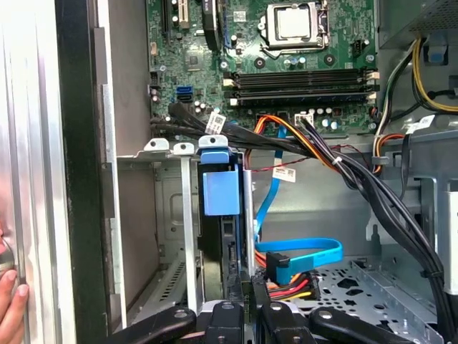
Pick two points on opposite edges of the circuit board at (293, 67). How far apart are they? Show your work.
True span ≈ 24.0 cm
Edges: (149, 67), (374, 67)
Apparent span = 374 - 149 = 225 px
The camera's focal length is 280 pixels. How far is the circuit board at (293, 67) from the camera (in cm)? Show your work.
Depth = focal length × true span / apparent span = 280 × 24.0 / 225 = 29.9 cm
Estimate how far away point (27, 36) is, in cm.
32.8
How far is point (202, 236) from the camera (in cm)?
17.6
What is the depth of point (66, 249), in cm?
33.8
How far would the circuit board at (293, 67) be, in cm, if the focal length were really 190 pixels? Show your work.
Depth = focal length × true span / apparent span = 190 × 24.0 / 225 = 20.3 cm
